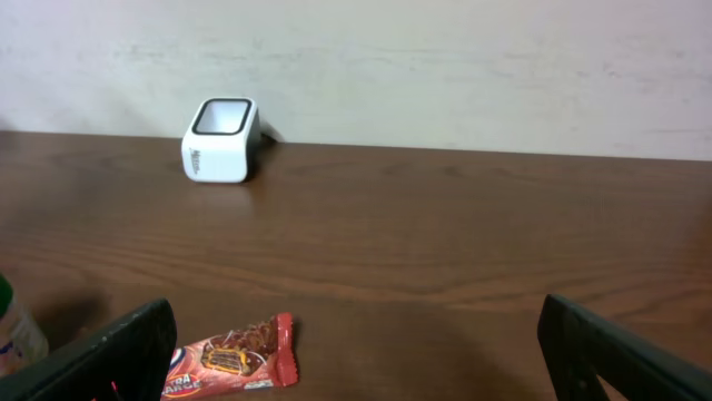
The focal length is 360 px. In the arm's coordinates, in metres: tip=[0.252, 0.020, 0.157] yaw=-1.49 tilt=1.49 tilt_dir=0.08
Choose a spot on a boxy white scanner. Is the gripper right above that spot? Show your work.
Boxy white scanner: pixel (220, 139)
Spot straight below the gripper: below the picture
Error right in the picture ≈ -0.176 m
Error up in the picture ≈ 0.381 m
Picture right, in the arm's axes = (cos(yaw), sin(yaw)) = (cos(-1.49), sin(-1.49)) = (0.081, -0.997)
Picture up, in the arm's axes = (-sin(yaw), cos(yaw)) = (0.997, 0.081)
Move = error right × picture right + error up × picture up = -0.176 × (0.081, -0.997) + 0.381 × (0.997, 0.081) = (0.366, 0.206) m
New position = tip + move = (0.252, 0.020) + (0.366, 0.206) = (0.618, 0.226) m
Length of the move = √(0.366² + 0.206²) = 0.420 m
Lined up (within 0.02 m)? 0.420 ≥ 0.02, so no
